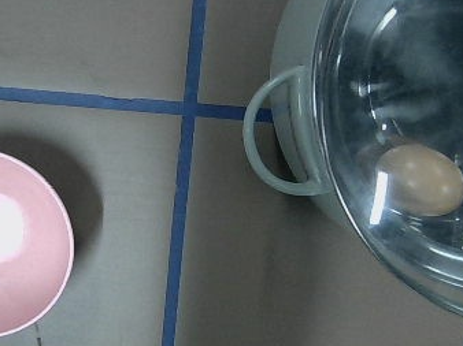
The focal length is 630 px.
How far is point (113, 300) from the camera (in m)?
0.50
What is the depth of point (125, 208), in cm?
48.1
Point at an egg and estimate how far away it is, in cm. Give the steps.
Pixel: (421, 178)
Endpoints: (408, 144), (438, 216)
Size in the image = √((438 - 408)² + (216 - 144)²) = 78 px
True size ≈ 4.9 cm
Distance = focal length × true size / size in the image = 630 × 4.9 / 78 = 39.6 cm
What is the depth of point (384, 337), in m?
0.50
